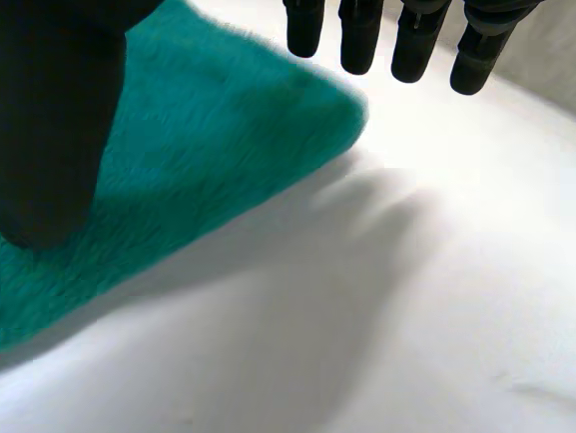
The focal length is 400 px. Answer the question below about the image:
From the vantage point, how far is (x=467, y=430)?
0.130m

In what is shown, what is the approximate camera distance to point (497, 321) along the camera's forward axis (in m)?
0.172

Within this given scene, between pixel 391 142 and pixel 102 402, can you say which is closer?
pixel 102 402

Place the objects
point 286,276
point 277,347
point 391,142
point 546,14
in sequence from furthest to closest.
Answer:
point 546,14 → point 391,142 → point 286,276 → point 277,347

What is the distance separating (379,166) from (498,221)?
78 millimetres

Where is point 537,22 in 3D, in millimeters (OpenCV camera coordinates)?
(338, -263, 528)

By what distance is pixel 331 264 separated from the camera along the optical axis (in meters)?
0.171

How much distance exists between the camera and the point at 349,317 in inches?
5.99

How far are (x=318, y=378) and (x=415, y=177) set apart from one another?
154 mm

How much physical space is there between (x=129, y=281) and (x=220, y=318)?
35 mm

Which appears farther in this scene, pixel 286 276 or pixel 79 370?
pixel 286 276

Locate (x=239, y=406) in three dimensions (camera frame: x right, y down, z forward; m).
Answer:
(-0.015, 0.058, 0.120)

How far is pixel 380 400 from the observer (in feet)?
0.425

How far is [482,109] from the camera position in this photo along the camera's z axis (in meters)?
0.402

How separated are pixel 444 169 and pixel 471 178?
0.020 meters

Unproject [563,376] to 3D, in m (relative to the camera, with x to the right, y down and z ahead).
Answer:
(0.111, 0.064, 0.159)

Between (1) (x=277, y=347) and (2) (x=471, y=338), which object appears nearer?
(1) (x=277, y=347)

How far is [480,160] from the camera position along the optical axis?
297 millimetres

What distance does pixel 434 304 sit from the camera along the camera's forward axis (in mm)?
168

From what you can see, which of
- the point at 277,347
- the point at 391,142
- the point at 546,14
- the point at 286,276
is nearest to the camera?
the point at 277,347

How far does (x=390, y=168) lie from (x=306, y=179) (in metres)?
0.064

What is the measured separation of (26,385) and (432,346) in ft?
0.449

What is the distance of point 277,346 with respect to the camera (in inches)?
5.38
